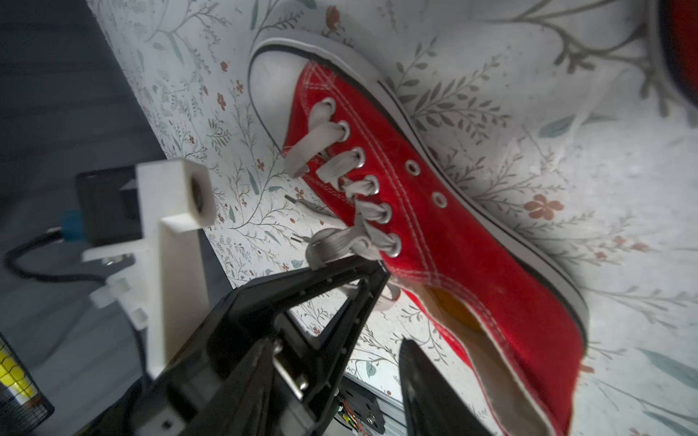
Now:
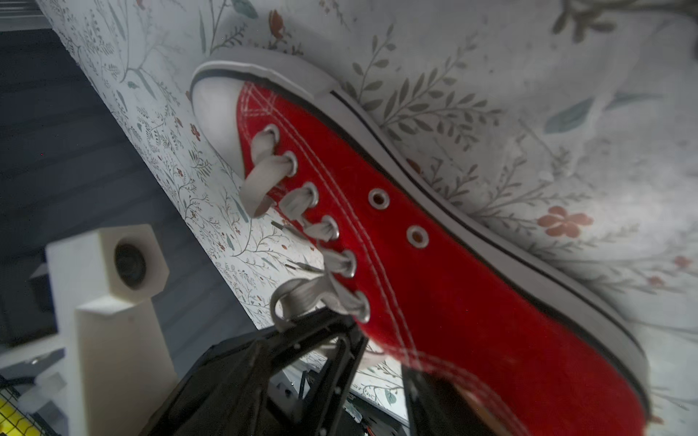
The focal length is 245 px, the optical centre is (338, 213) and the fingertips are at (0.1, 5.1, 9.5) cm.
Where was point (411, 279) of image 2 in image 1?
[433, 231]
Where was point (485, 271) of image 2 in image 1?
[486, 232]
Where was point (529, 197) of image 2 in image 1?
[521, 186]
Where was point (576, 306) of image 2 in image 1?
[545, 268]
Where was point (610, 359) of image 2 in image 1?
[566, 306]
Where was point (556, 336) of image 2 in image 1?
[531, 284]
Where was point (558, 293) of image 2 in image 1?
[535, 259]
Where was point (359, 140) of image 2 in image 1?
[398, 123]
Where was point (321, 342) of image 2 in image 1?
[347, 281]
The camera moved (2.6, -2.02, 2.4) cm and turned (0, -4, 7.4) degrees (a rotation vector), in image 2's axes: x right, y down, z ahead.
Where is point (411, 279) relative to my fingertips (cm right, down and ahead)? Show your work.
Match in image 1: (433, 231)
Lens distortion: small
With the camera's turn undone = (433, 231) rotated by (0, 4, -7.4) degrees = (455, 218)
Parallax in y = 218 - 279 = -61 px
Pixels from centre = 218 - 213 = 5 px
Depth = (focal length × move down - pixels from centre × move ahead) / parallax = (245 × (-2.02) - 5 × 2.4) / (-61) = (-494.9 - 12) / (-61) = -506.9 / (-61) = 8.3 cm
Right of the camera = (x - centre x) × depth / focal length = (411 - 338) × 8.3 / 245 = 2.5 cm
Down from the camera = (y - centre y) × depth / focal length = (279 - 213) × 8.3 / 245 = 2.2 cm
Offset = (right, down, depth) - fingertips = (2.5, 2.2, 8.3) - (0.1, 5.1, 9.5) = (2.4, -2.9, -1.2) cm
Would the fingertips close on that exact spot? no
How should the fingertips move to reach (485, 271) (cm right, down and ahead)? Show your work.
Match in image 1: (486, 232)
Lens distortion: small
With the camera's turn undone = (486, 232) rotated by (0, 4, -7.4) degrees = (512, 212)
Parallax in y = 212 - 271 = -59 px
Pixels from centre = 212 - 213 = -1 px
Depth = (focal length × move down - pixels from centre × move ahead) / parallax = (245 × (-2.02) - (-1) × 2.4) / (-59) = (-494.9 - (-2.4)) / (-59) = -492.5 / (-59) = 8.3 cm
Right of the camera ≈ 5.1 cm
Down from the camera ≈ 1.8 cm
Offset = (right, down, depth) - fingertips = (5.1, 1.8, 8.3) - (0.1, 5.1, 9.5) = (5.0, -3.3, -1.2) cm
Would the fingertips close on that exact spot? no
